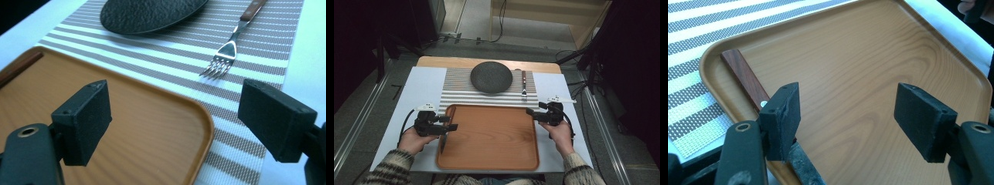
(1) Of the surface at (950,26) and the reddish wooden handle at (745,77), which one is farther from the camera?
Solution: I think the surface at (950,26).
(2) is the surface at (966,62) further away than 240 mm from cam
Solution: yes
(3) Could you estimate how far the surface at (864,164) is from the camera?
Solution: The depth is 150 mm.
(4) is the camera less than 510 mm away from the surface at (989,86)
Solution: yes
